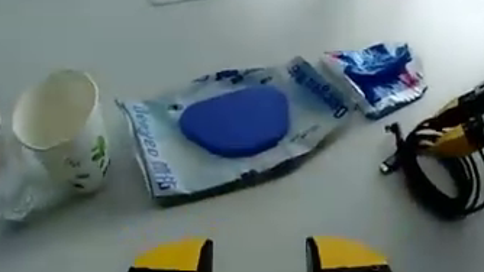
If the arm slides the blue disc to the right in the image, does that move it toward or away from the paper cup?
away from
Because of the paper cup, which side of the frame is the safe lane, right or left?
right
